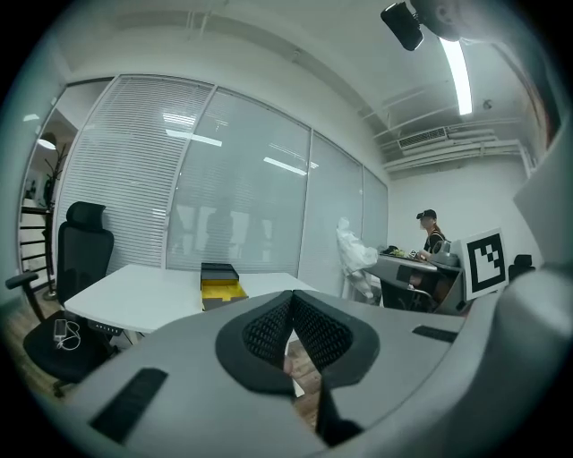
Q1. Locate any box and estimate the distance from the camera (m). Format: JSON
A1. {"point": [221, 284], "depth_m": 0.65}

